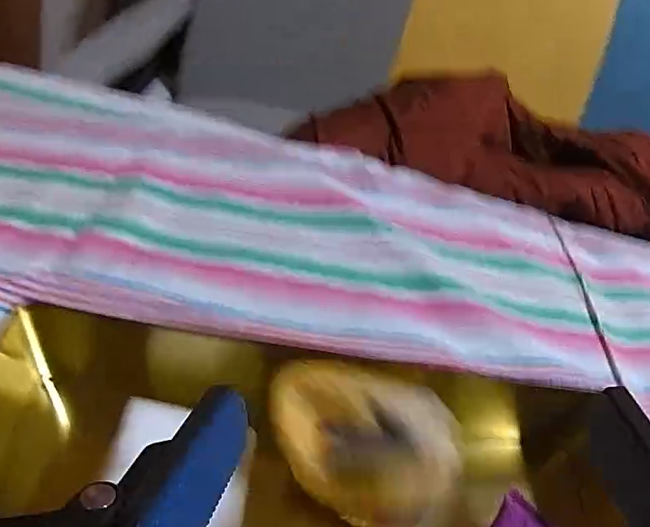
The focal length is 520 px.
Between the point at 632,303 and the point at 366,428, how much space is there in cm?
28.0

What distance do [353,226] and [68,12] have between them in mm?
1181

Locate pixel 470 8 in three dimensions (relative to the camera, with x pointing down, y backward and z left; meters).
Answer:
(-0.445, -0.791, -0.240)

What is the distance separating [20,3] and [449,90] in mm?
1043

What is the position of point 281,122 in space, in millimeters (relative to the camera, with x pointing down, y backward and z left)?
(-239, -860, 79)

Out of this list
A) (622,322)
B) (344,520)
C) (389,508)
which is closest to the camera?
(389,508)

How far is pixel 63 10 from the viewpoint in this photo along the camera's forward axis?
1084 millimetres

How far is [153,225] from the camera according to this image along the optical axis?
31.4 centimetres

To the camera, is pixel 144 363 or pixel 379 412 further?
pixel 144 363

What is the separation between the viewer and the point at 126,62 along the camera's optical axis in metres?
0.58

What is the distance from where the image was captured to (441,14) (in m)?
0.80

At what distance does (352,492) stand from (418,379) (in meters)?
0.06

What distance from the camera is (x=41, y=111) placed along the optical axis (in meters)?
0.39

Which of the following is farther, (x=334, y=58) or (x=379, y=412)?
(x=334, y=58)

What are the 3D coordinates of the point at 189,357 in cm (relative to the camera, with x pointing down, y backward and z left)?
(3.9, -20.9, 5.8)

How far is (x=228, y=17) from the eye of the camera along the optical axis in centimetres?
81.9

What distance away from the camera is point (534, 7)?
30.74 inches

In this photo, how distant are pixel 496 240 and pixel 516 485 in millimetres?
199

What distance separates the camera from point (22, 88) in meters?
0.42

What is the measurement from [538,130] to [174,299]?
469 mm

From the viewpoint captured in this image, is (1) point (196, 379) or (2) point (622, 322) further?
(2) point (622, 322)

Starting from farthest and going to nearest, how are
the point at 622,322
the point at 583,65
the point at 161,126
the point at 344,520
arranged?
1. the point at 583,65
2. the point at 161,126
3. the point at 622,322
4. the point at 344,520

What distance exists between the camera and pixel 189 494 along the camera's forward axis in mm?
89
